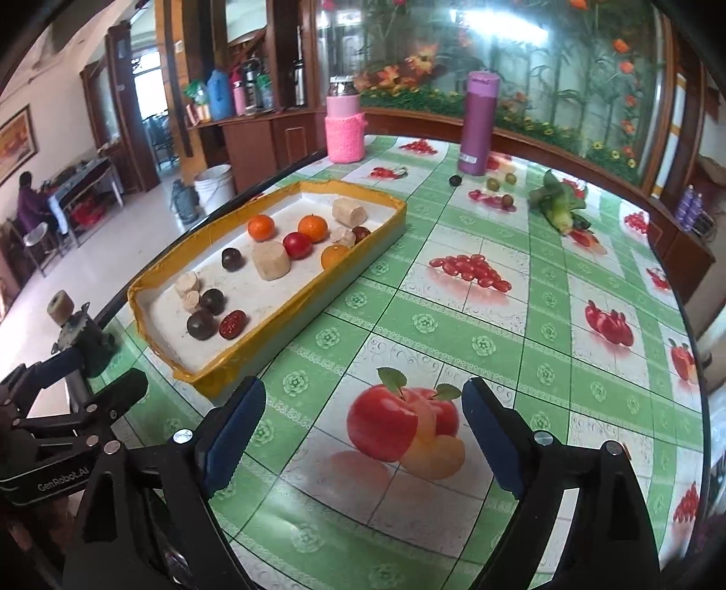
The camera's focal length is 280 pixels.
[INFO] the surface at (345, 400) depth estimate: 0.197m
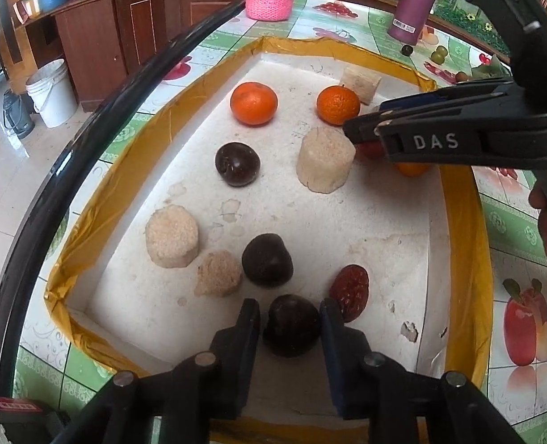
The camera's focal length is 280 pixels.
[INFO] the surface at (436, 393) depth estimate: 0.057m
